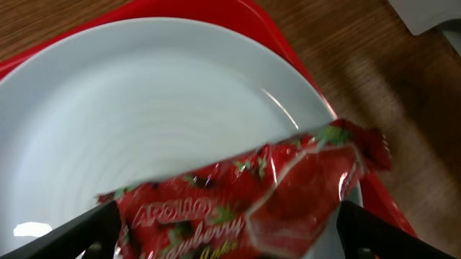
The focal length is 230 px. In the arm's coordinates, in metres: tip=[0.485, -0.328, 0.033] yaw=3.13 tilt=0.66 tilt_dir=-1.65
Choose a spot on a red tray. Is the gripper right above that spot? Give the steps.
Red tray: at (238, 14)
Spot straight below the gripper: (227, 209)
Error right in the picture: about 0.005 m
Error up in the picture: about 0.108 m
Picture right, in the arm's axes = (cos(yaw), sin(yaw)) = (cos(3.13), sin(3.13)) = (-1.000, 0.012)
Picture up, in the arm's axes = (-sin(yaw), cos(yaw)) = (-0.012, -1.000)
Move = error right * picture right + error up * picture up = 0.005 * (-1.000, 0.012) + 0.108 * (-0.012, -1.000) = (-0.006, -0.108) m
Goal = tip + move = (0.485, -0.328) + (-0.006, -0.108) = (0.479, -0.436) m
Length of the move = sqrt((-0.006)^2 + (-0.108)^2) = 0.108 m
Lined up (within 0.02 m)? 0.108 >= 0.02, so no
